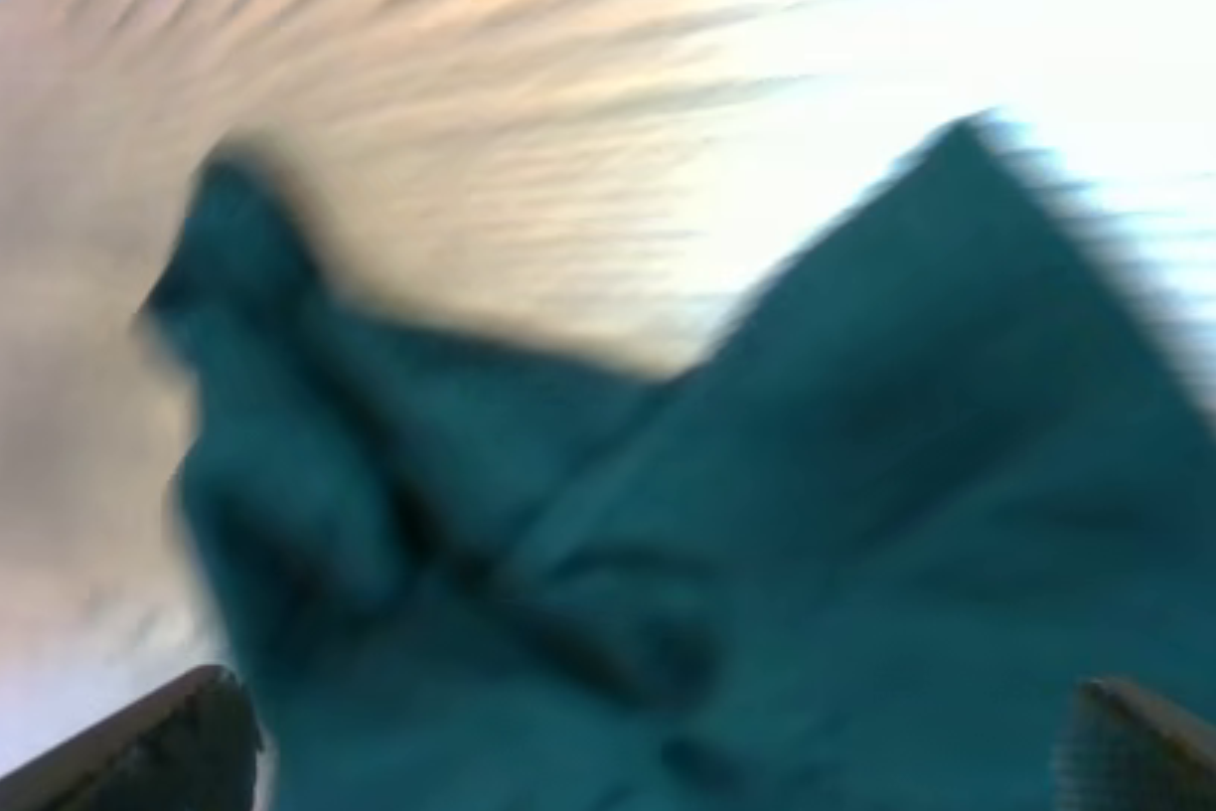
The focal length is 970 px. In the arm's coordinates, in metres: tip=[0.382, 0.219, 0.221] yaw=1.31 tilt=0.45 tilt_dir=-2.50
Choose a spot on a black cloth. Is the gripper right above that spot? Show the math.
Black cloth: pixel (684, 624)
Where the gripper would land: (911, 378)
Gap right in the picture ≈ -0.070 m
Gap up in the picture ≈ -0.087 m
Picture right, in the arm's axes = (cos(yaw), sin(yaw)) = (cos(1.31), sin(1.31)) = (0.258, 0.966)
Picture up, in the arm's axes = (-sin(yaw), cos(yaw)) = (-0.966, 0.258)
Move = gap right · picture right + gap up · picture up = -0.070 · (0.258, 0.966) + (-0.087) · (-0.966, 0.258) = (0.066, -0.090) m
New position = tip + move = (0.382, 0.219) + (0.066, -0.090) = (0.448, 0.129) m
Distance to move = √(0.066² + (-0.090)²) = 0.112 m
Lined up (within 0.02 m)? 0.112 ≥ 0.02, so no
